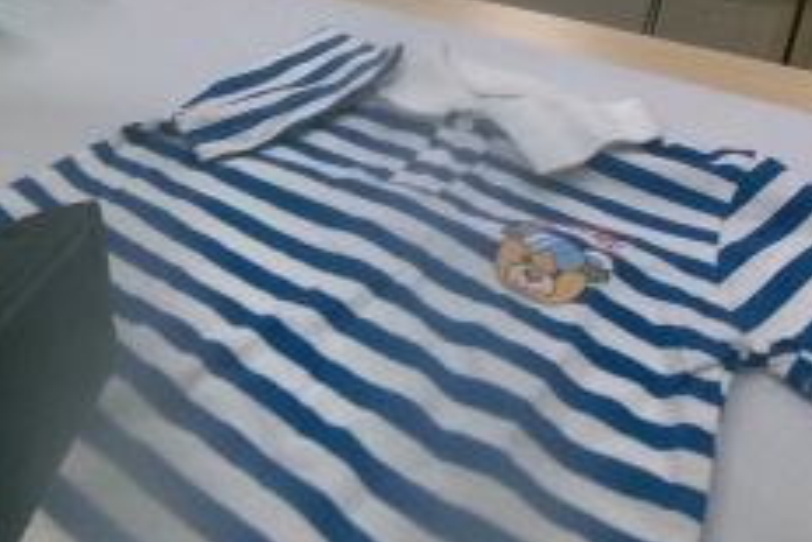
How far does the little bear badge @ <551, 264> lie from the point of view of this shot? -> It's roughly 0.263 metres from the lens.
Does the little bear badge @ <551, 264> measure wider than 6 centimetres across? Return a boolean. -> False
